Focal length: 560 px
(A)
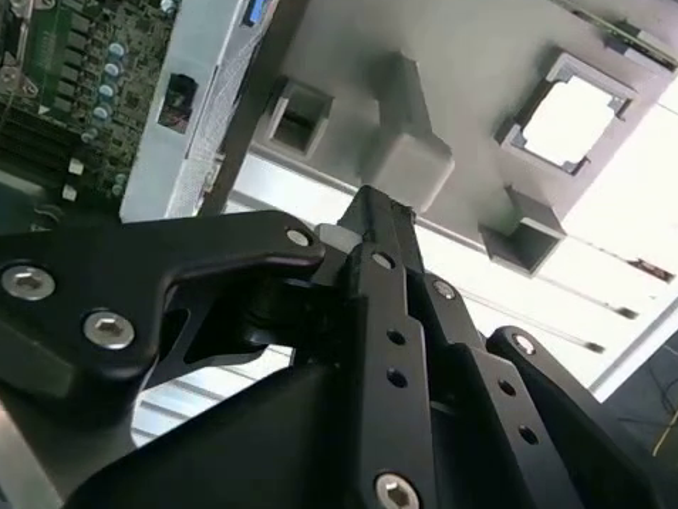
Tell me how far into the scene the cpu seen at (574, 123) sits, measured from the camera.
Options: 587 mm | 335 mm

335 mm

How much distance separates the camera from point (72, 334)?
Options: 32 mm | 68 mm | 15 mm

68 mm

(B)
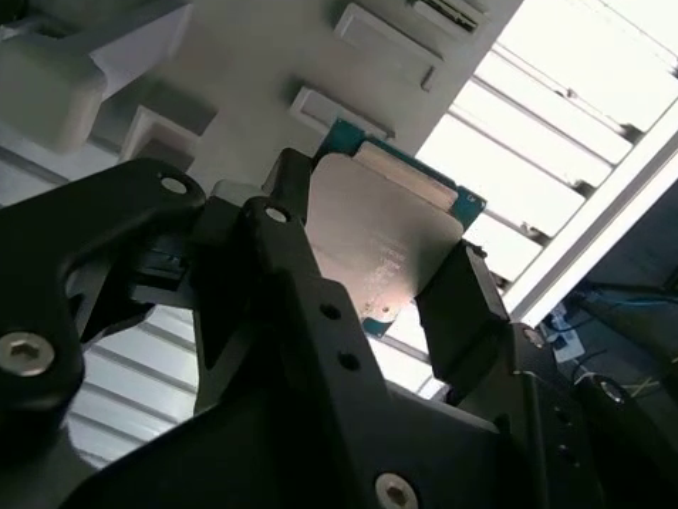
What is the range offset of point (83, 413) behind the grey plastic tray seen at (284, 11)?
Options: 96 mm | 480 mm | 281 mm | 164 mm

164 mm

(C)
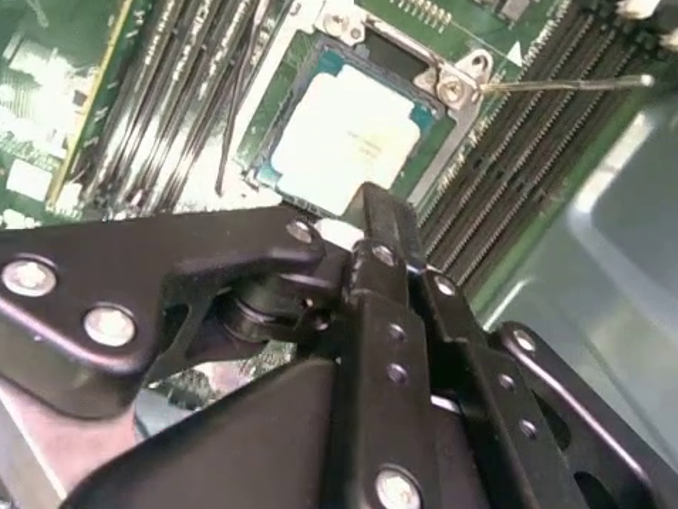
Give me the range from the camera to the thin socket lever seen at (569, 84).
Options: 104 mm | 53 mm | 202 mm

202 mm

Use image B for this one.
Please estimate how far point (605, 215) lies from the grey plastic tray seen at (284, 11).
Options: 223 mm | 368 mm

223 mm

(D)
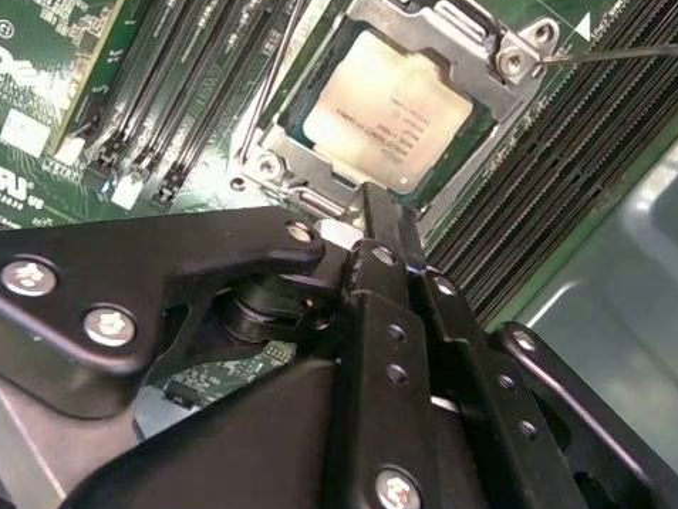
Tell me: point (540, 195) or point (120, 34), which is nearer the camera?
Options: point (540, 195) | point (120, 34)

point (120, 34)

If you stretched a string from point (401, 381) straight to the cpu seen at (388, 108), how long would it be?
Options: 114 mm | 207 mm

114 mm

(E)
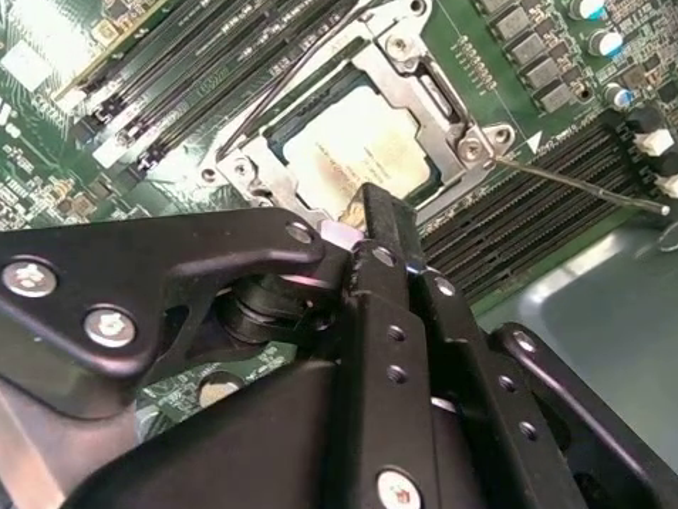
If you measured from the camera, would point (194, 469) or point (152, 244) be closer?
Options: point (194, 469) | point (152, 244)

point (194, 469)

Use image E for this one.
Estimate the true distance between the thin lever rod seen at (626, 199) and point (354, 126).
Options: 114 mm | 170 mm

114 mm

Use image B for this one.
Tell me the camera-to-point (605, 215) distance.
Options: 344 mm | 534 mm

344 mm

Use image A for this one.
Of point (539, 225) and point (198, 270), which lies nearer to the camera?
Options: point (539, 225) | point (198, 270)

point (198, 270)

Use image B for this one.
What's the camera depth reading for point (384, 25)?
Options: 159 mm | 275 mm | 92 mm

275 mm

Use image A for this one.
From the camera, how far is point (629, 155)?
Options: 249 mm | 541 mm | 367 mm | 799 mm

367 mm

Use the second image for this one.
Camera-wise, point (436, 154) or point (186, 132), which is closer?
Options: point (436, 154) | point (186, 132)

point (186, 132)

